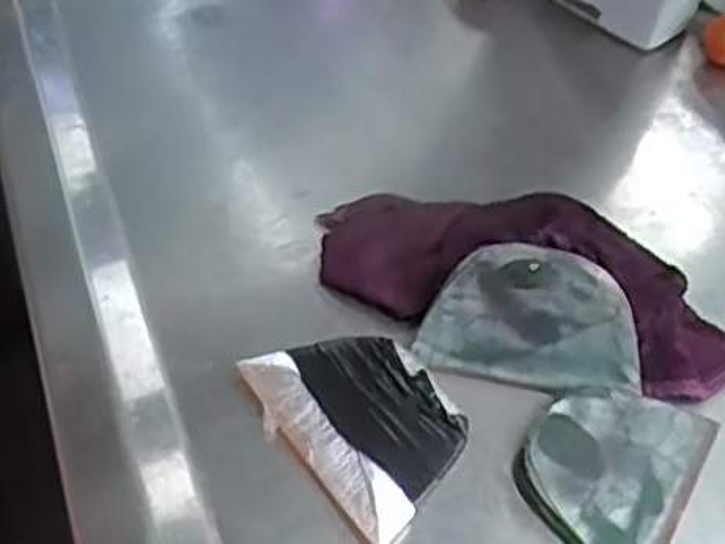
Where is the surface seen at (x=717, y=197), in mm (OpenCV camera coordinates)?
(173, -36, 475)

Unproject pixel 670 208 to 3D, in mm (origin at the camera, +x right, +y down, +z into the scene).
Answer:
(147, -30, 464)

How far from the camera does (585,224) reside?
16.18 inches

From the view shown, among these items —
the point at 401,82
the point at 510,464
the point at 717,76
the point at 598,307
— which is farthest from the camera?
the point at 401,82

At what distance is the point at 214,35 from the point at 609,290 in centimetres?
32.1

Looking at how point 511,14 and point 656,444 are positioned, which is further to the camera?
point 511,14

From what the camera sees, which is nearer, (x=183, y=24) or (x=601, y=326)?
(x=601, y=326)

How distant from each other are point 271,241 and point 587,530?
0.586 feet

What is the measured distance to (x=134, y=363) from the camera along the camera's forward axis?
35.9cm

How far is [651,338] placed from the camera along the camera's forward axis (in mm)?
376

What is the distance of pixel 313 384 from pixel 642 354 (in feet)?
0.413

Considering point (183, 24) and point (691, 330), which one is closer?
point (691, 330)

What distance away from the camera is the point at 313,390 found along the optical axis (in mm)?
361

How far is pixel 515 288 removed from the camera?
15.02 inches

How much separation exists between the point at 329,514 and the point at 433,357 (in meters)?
0.078

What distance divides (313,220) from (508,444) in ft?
0.449

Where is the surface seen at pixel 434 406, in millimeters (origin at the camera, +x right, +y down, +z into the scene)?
(27, 49, 355)

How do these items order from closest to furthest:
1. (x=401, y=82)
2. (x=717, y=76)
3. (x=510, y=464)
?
(x=510, y=464) → (x=717, y=76) → (x=401, y=82)

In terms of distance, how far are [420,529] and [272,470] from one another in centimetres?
5.6

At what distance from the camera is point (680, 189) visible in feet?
1.561

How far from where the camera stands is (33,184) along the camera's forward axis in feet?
2.037

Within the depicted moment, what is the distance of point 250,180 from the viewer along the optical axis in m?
0.438

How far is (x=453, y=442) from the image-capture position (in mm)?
347
